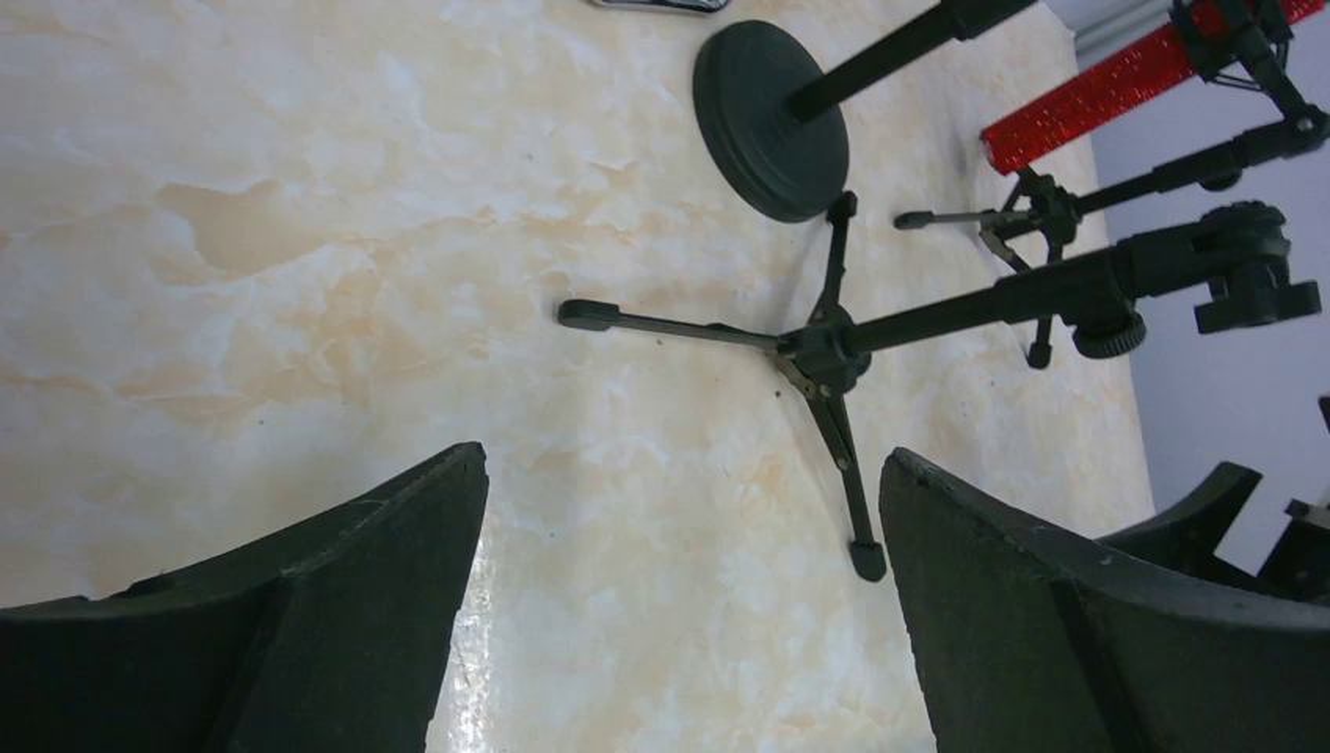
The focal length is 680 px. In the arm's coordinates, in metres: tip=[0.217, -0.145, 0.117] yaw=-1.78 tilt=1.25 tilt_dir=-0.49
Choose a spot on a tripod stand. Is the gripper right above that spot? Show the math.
Tripod stand: pixel (1225, 251)
Spot straight below the gripper: (474, 500)
Gap right in the picture ≈ 0.144 m
Gap up in the picture ≈ 0.068 m
Picture right, in the arm's axes = (cos(yaw), sin(yaw)) = (cos(-1.78), sin(-1.78)) = (-0.208, -0.978)
Picture up, in the arm's axes = (-sin(yaw), cos(yaw)) = (0.978, -0.208)
Move = gap right × picture right + gap up × picture up = 0.144 × (-0.208, -0.978) + 0.068 × (0.978, -0.208) = (0.037, -0.155) m
Target = tip + move = (0.217, -0.145) + (0.037, -0.155) = (0.254, -0.300) m
Length of the move = √(0.037² + (-0.155)²) = 0.159 m
Lined up (within 0.02 m)? 0.159 ≥ 0.02, so no
